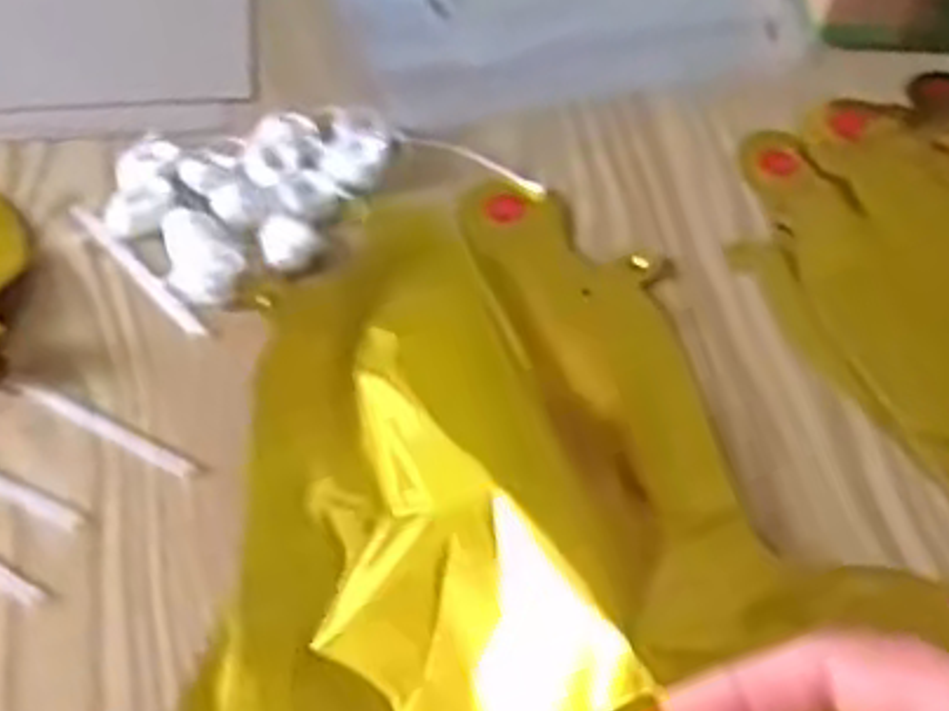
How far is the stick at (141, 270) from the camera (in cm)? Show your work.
Edges: (73, 205), (203, 337)
Real span ≈ 6.5 cm
Apparent span = √((203 − 73)² + (337 − 205)²) = 185 px
Focal length ≈ 1390 px
Depth = focal length × real span / apparent span = 1390 × 6.5 / 185 = 48.8 cm
